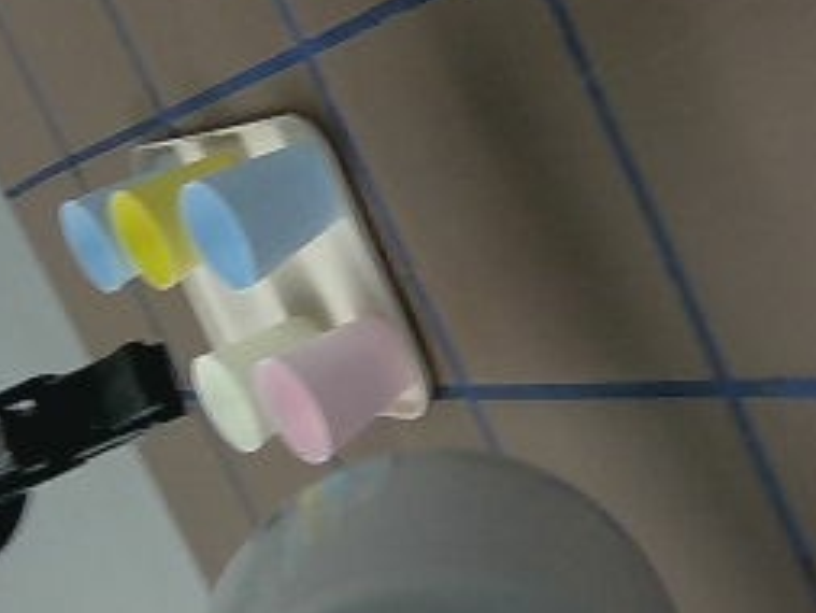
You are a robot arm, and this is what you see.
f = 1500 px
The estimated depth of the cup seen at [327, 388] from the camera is 94.6cm.
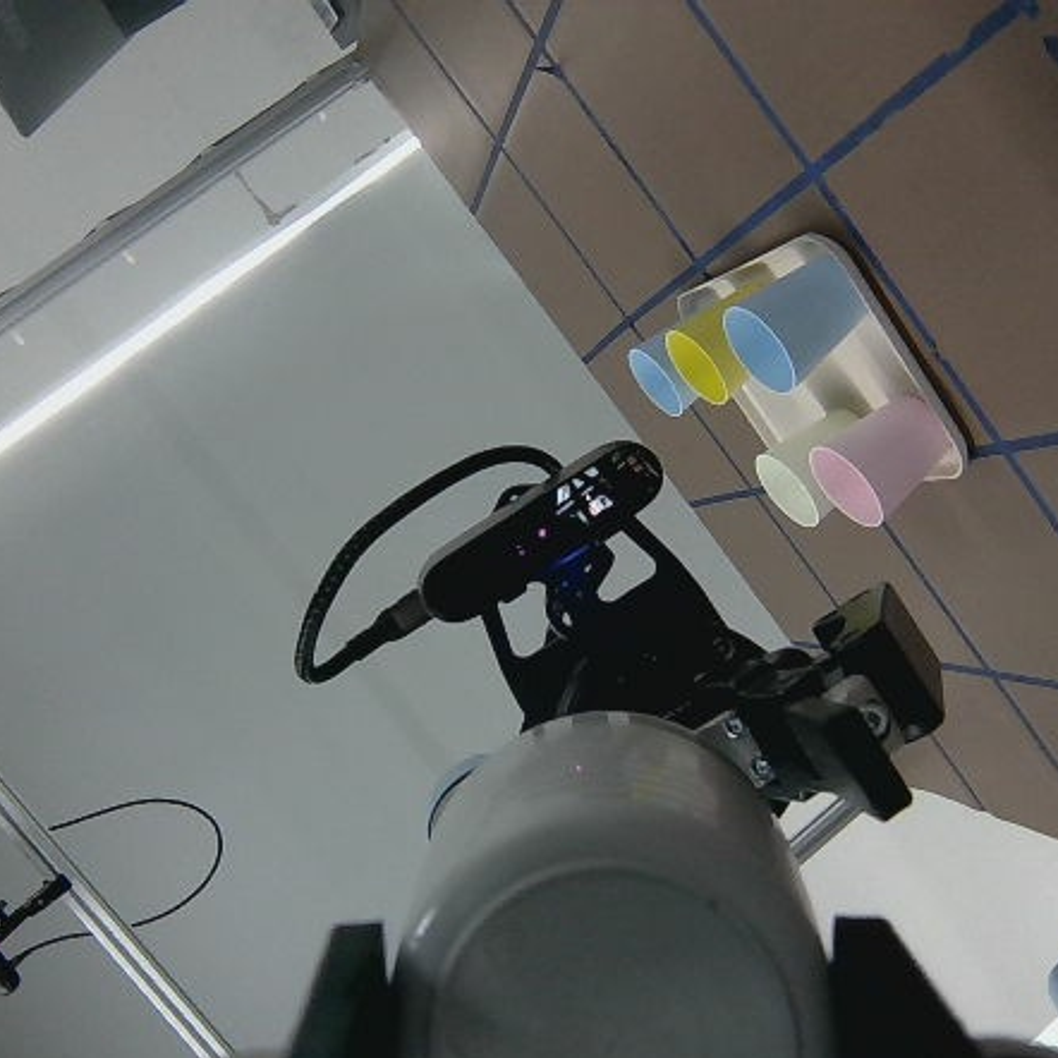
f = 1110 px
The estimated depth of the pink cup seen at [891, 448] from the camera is 82.5cm.
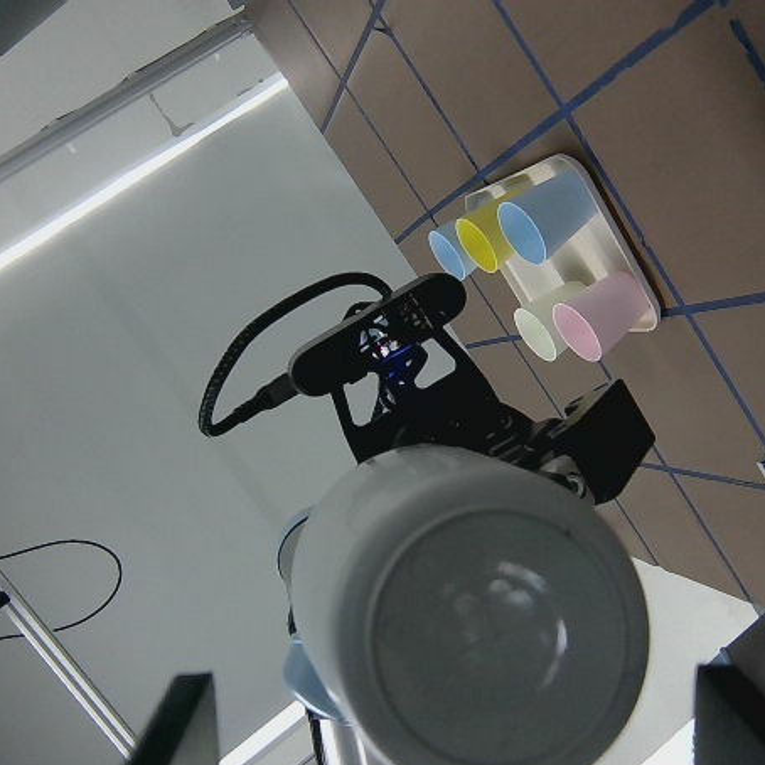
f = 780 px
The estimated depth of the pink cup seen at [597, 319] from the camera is 83.3cm.
